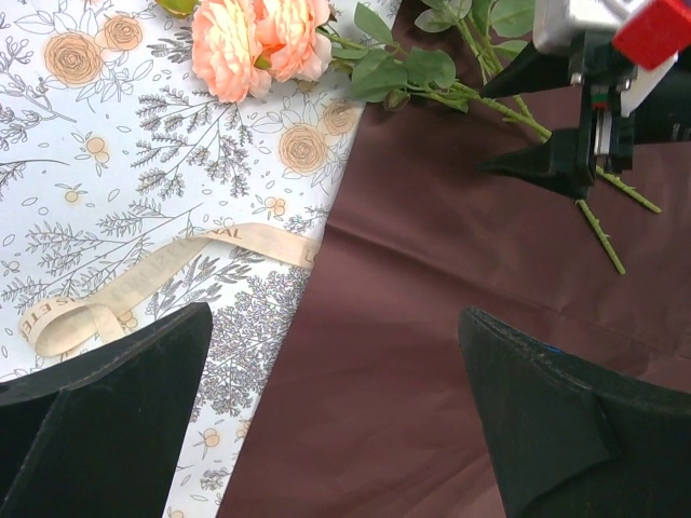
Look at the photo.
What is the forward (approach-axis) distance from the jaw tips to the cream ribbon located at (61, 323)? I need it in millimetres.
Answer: 82
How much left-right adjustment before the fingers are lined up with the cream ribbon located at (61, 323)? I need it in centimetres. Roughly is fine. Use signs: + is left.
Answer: 20
